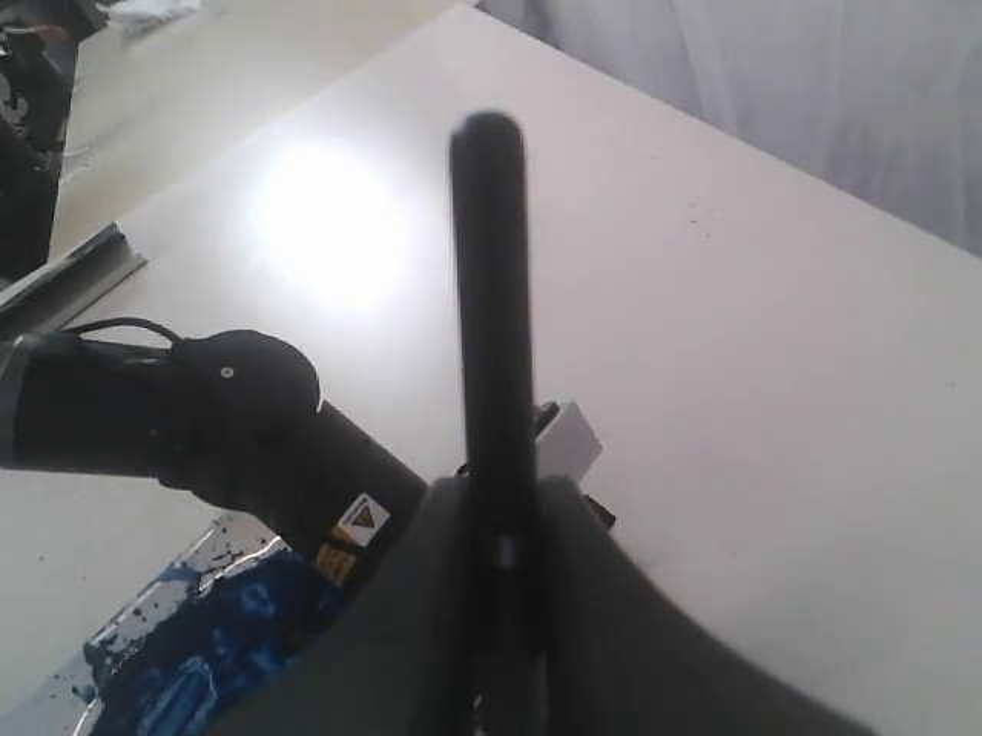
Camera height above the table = 34 centimeters
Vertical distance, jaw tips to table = 24 centimeters
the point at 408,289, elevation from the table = 0 centimeters
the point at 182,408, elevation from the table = 17 centimeters
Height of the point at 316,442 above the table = 14 centimeters
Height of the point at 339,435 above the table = 13 centimeters
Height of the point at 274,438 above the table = 15 centimeters
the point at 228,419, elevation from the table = 16 centimeters
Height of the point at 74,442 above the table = 19 centimeters
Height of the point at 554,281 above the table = 0 centimeters
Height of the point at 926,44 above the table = 3 centimeters
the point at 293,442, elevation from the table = 14 centimeters
